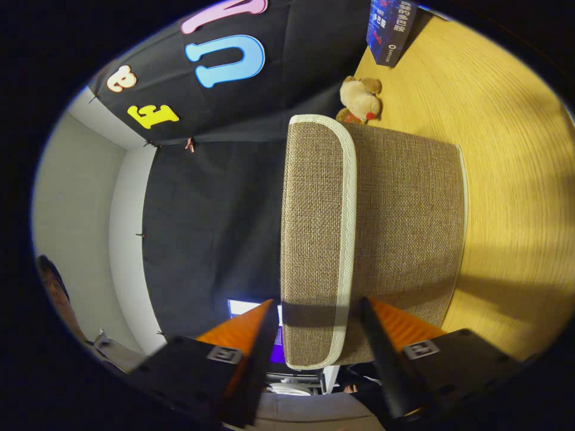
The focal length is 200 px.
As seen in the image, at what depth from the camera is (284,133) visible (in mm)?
1135

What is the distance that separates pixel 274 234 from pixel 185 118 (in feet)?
3.369

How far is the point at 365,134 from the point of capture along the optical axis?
0.136m

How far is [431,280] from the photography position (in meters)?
0.140

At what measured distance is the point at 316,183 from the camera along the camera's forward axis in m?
0.129

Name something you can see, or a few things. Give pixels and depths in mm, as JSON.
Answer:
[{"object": "woven brown storage box", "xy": [399, 240], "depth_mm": 138}, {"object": "plush toy", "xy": [360, 99], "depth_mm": 351}]

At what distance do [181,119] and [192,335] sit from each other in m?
1.675

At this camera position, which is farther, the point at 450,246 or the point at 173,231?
the point at 173,231

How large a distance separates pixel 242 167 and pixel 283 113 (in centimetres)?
45.3

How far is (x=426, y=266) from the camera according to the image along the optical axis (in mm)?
139

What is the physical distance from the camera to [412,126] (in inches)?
9.61

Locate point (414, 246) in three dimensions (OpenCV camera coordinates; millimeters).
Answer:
(106, 30, 139)

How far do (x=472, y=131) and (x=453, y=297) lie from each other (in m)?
0.216

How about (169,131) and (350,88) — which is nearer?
(350,88)

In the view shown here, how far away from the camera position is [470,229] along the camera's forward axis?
135 mm

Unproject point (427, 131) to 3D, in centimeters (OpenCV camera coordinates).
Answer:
(19.3, -14.4, 20.4)

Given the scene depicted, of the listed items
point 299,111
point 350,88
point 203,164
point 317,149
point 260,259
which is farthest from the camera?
point 203,164

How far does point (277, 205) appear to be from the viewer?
1119 millimetres
